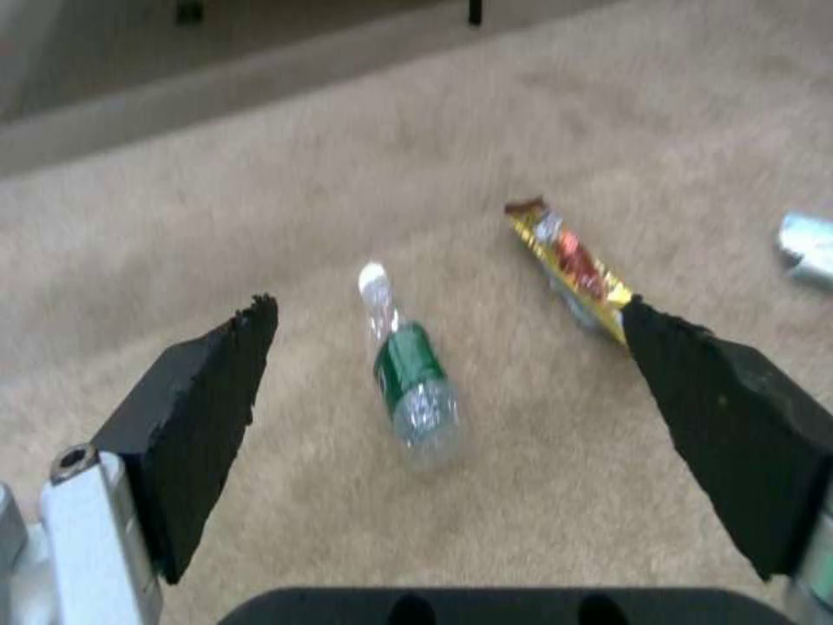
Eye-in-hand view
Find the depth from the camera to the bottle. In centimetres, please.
34.8 cm
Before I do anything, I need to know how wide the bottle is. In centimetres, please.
5.8 cm
